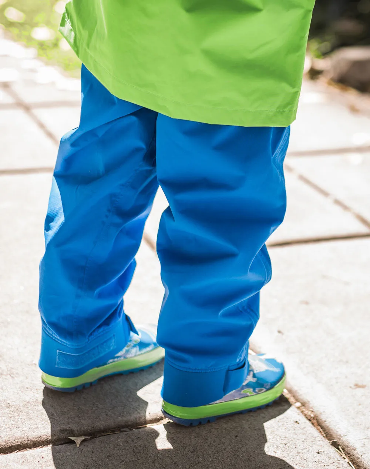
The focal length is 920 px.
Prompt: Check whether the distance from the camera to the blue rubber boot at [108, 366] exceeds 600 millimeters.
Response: Yes.

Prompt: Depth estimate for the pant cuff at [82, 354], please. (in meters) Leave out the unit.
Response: 1.12

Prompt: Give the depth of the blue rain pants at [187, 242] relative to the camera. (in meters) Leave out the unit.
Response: 0.98

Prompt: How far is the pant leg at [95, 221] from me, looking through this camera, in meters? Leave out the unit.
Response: 1.04

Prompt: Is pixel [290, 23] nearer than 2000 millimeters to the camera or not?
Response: Yes.

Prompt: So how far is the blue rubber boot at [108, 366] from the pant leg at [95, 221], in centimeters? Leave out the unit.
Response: 22

